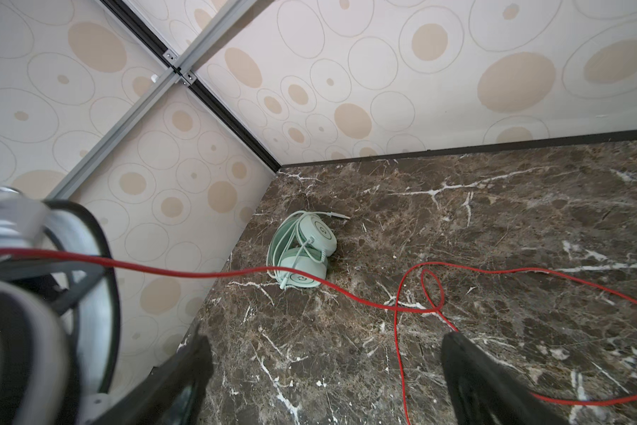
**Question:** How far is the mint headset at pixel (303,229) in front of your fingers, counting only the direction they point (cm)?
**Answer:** To be level with the mint headset at pixel (303,229), the gripper must still advance 37.1 centimetres.

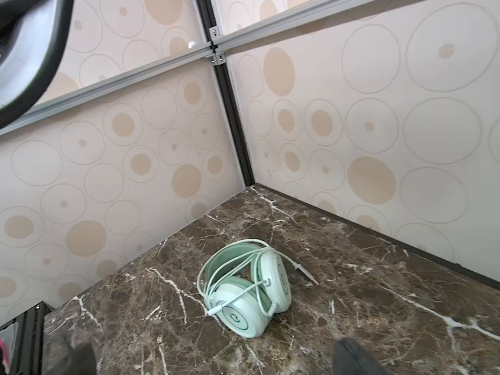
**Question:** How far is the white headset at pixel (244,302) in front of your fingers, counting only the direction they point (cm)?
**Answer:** To be level with the white headset at pixel (244,302), the gripper must still advance 23.9 centimetres.

